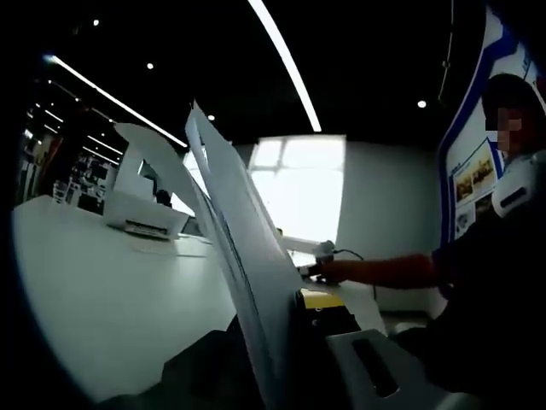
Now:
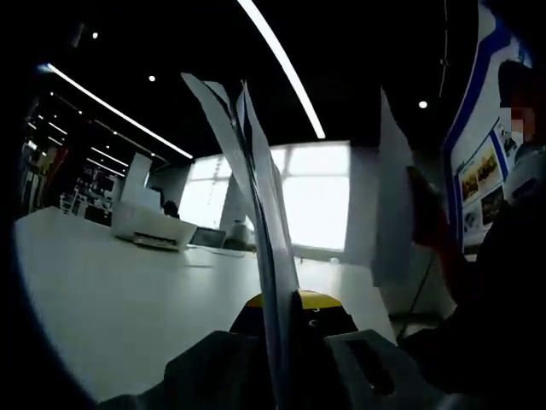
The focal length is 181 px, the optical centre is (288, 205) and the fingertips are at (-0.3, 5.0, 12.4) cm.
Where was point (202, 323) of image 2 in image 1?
[198, 316]
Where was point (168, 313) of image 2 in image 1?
[160, 304]
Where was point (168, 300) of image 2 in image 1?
[161, 291]
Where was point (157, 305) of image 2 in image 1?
[149, 296]
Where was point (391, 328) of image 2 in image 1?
[383, 326]
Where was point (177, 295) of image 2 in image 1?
[170, 286]
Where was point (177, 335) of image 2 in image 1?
[170, 327]
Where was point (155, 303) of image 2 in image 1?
[147, 294]
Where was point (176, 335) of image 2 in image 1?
[169, 327]
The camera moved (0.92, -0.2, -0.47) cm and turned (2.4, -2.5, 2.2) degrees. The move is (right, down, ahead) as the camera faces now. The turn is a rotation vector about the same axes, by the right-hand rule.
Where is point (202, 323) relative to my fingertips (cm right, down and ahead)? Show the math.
Match in image 1: (198, 316)
Lens distortion: too large to triangulate
Depth ≈ 18.2 cm
Right of the camera ≈ -11.5 cm
Down from the camera ≈ 15.8 cm
From the fingertips = (right, down, depth) - fingertips = (-11.5, 15.8, 18.2) - (-0.3, 5.0, 12.4) = (-11.2, 10.8, 5.8) cm
Between the fingers? no
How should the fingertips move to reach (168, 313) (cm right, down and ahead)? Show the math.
Match in image 1: (160, 304)
Lens distortion: too large to triangulate
Depth ≈ 17.1 cm
Right of the camera ≈ -16.4 cm
Down from the camera ≈ 14.7 cm
From the fingertips = (right, down, depth) - fingertips = (-16.4, 14.7, 17.1) - (-0.3, 5.0, 12.4) = (-16.1, 9.7, 4.7) cm
Between the fingers? no
